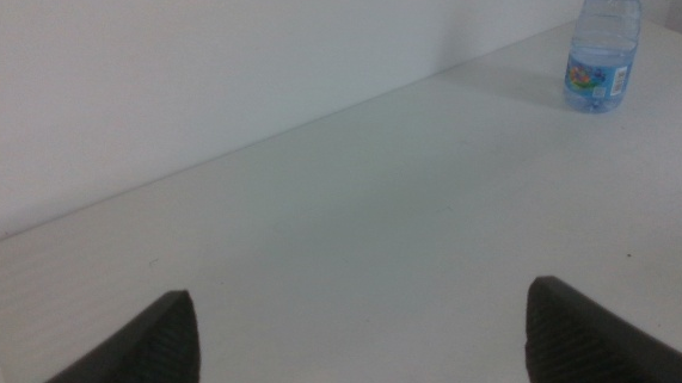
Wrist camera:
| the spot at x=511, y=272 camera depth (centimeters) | 44.2 |
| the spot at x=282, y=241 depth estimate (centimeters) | 49.9 |
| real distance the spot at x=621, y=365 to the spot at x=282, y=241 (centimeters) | 42.7 |
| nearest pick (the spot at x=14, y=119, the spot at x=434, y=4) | spot at x=14, y=119 |
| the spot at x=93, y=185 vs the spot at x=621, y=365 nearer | spot at x=621, y=365 |
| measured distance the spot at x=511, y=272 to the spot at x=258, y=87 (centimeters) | 32.6 |
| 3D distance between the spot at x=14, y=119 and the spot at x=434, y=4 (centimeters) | 45.4 |
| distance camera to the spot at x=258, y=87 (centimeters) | 58.9 |
